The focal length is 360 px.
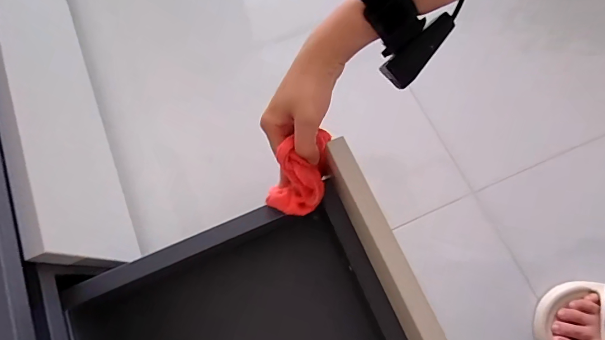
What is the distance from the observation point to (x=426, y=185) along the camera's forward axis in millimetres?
601

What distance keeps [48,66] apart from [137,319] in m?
0.414

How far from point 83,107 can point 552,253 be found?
0.939m

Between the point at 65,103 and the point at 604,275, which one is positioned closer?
the point at 65,103

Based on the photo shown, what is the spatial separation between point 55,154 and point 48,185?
5.1cm

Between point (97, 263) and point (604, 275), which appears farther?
point (604, 275)

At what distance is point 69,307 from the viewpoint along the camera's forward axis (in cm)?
33.9

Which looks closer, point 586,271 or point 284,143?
point 284,143

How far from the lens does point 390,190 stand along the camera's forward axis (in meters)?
0.619

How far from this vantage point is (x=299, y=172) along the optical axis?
1.095 ft

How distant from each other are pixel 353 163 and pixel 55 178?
504 mm

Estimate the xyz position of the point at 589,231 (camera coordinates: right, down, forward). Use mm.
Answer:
(584, 125, 732)

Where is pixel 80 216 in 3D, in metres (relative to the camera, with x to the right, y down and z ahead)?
(-0.358, 0.075, 0.582)

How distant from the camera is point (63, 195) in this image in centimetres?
57.3

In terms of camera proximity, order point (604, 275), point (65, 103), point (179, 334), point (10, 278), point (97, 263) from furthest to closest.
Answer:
point (604, 275) > point (65, 103) > point (179, 334) > point (97, 263) > point (10, 278)

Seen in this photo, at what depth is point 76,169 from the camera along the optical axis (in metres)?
0.591

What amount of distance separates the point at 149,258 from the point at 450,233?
647 mm

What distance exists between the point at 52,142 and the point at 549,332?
0.758 metres

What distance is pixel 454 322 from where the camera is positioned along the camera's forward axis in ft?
2.076

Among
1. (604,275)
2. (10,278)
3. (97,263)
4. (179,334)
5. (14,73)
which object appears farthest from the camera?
(604,275)

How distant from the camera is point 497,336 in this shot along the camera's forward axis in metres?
0.616

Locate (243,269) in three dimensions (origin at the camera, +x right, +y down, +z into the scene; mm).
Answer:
(-81, 136, 494)

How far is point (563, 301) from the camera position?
1.516 feet
